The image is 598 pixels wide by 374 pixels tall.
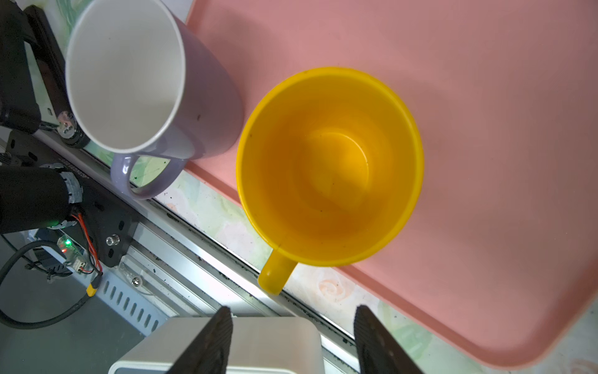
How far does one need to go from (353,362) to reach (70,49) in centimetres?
31.0

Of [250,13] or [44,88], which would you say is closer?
[250,13]

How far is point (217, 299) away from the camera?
225 millimetres

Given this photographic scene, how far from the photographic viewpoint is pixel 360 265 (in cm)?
18.8

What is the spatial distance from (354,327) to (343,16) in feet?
0.694

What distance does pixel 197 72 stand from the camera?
0.402 feet

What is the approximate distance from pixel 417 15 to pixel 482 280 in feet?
0.664

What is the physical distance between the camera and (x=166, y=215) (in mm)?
233

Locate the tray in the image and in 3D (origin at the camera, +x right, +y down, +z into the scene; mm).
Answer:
[485,97], at (145, -71, 158)

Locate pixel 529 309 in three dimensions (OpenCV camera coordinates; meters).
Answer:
(0.184, 0.081, 0.162)

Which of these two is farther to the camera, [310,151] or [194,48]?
[310,151]

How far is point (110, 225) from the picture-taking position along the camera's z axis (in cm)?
23.6

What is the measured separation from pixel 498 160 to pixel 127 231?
13.94 inches

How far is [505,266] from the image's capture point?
0.537 ft

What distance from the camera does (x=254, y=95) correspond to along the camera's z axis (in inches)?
7.69

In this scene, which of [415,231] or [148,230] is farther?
[148,230]

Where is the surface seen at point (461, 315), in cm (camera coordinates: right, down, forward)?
(14.0, 9.0, 17.3)

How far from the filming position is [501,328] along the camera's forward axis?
0.167 m
